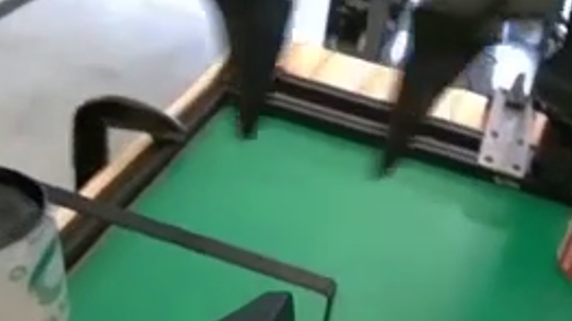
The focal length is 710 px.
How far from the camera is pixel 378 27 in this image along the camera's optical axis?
2.129 m

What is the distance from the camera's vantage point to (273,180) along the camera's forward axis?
0.693m

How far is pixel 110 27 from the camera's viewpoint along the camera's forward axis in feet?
8.728

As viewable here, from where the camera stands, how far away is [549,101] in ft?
2.151

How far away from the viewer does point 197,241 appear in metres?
0.351

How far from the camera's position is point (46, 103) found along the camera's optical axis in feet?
7.268

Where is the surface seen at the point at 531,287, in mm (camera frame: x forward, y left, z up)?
(602, -220, -113)

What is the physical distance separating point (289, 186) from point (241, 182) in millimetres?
45

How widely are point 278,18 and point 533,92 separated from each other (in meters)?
0.414

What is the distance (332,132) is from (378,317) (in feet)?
0.874

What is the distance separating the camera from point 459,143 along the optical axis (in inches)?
30.44

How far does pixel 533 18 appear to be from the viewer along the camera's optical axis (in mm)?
270

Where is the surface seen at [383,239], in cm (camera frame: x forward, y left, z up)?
(63.8, -9.0, -7.2)

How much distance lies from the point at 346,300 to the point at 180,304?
12.8 cm

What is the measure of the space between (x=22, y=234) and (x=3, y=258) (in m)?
0.012

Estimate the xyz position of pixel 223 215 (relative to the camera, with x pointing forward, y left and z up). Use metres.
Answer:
(0.641, 0.051, -0.049)

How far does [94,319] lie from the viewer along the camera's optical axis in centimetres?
53.0
